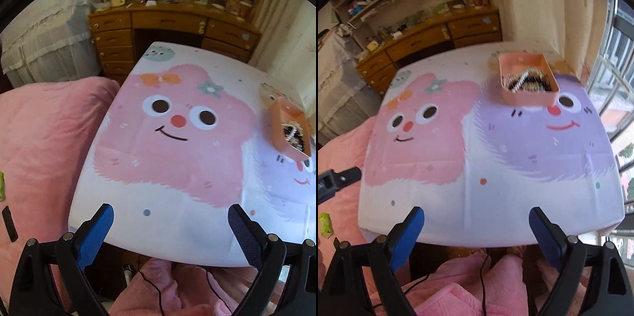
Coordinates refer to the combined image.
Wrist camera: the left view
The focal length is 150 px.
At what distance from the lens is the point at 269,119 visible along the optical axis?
1.076ft

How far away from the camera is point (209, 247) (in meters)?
0.23

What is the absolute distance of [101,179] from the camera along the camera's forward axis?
0.28 m

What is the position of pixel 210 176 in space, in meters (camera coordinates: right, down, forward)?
(0.102, 0.035, 0.277)

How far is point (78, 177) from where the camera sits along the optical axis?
1.505 feet

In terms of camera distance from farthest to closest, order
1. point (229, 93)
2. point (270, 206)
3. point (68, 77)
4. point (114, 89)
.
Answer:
point (68, 77), point (114, 89), point (229, 93), point (270, 206)

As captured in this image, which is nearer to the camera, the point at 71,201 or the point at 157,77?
the point at 157,77

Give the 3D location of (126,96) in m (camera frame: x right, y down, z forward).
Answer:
(-0.080, -0.154, 0.351)

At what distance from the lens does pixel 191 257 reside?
22.5 centimetres

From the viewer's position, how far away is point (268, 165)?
0.922 ft

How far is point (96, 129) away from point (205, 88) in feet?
1.37

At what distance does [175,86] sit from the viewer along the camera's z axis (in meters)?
0.36

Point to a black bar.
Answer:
(9, 223)

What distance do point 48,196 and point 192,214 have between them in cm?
45.3

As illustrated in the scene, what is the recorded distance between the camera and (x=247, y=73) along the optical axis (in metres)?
0.40

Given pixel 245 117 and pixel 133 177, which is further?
pixel 245 117

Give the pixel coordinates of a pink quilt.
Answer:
[31,145]

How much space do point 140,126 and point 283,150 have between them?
0.35 m

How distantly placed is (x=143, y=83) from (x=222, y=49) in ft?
2.65
